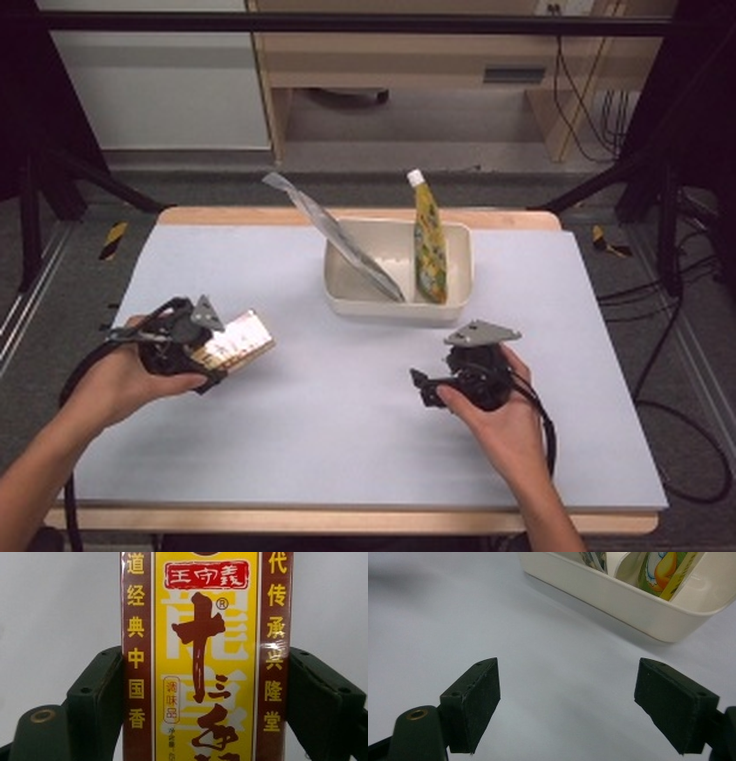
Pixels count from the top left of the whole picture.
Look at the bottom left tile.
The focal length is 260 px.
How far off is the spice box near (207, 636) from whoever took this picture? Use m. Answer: 0.084 metres.
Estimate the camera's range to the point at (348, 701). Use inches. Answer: 2.6 inches.
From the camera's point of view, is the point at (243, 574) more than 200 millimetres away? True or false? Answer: False.
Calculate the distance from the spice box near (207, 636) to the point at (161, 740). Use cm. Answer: 3.8 centimetres.
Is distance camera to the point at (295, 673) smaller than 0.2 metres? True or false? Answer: True.
